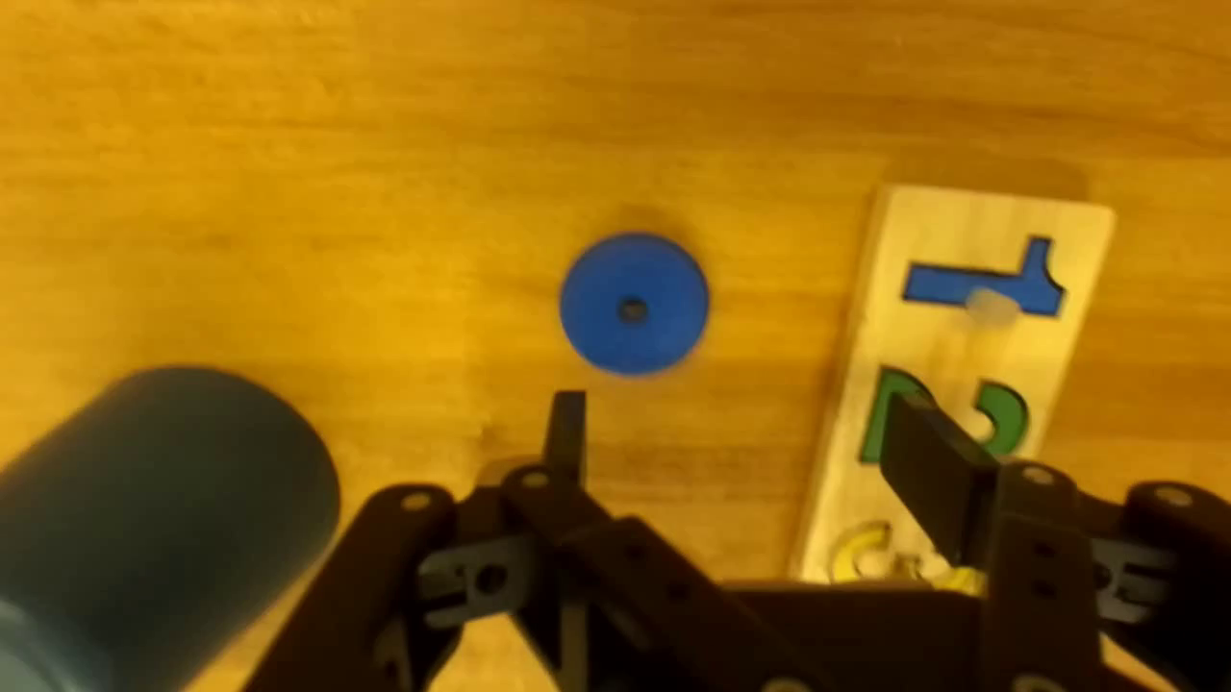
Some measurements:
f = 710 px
<question>How wide is the thick blue disc seen at (635, 296) from the gripper's point of view? Roughly is fine.</question>
<answer>4cm wide.</answer>
<question>Please report the distance between the lens and the pale wooden board seen at (959, 229). Roughly is fine.</question>
<answer>Maybe 17cm.</answer>
<question>Looking at this photo, what's the depth of the thick blue disc seen at (635, 296)? Roughly is fine.</question>
<answer>18cm, roughly.</answer>
